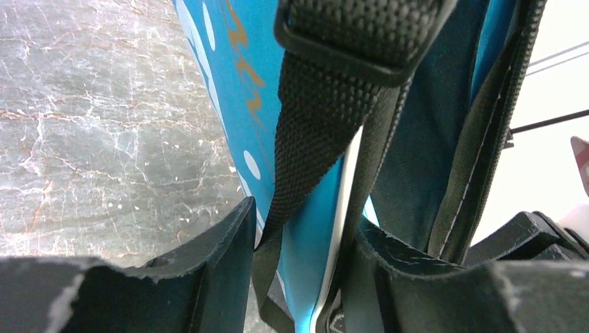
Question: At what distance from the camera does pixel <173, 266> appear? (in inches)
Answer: 2.7 inches

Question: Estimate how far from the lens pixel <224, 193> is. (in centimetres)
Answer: 32.5 centimetres

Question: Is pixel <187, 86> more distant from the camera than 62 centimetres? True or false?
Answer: false

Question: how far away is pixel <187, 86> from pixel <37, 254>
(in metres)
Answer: 0.199 metres

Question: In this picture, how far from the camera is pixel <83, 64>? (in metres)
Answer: 0.265 metres

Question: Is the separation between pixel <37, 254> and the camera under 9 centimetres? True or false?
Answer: false

